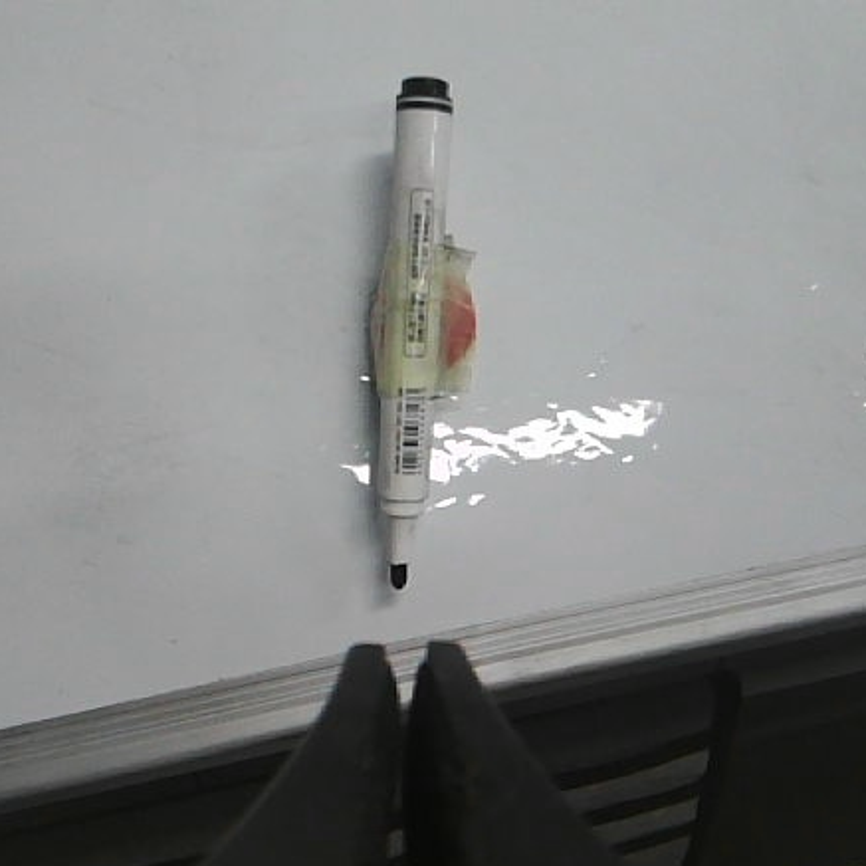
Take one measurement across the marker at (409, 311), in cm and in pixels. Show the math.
Actual size ≈ 13.6 cm
Edge pixels: (397, 587), (420, 78)
Size in pixels = √((420 - 397)² + (587 - 78)²) = 510 px
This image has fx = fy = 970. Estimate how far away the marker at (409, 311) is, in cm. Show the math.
Distance from the camera = focal length · actual size / size in pixels = 970 · 13.6 / 510 = 25.9 cm
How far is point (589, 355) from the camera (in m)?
0.293
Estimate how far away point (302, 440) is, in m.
0.283
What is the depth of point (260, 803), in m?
0.079
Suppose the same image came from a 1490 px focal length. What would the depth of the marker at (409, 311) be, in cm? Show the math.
Distance from the camera = focal length · actual size / size in pixels = 1490 · 13.6 / 510 = 39.7 cm
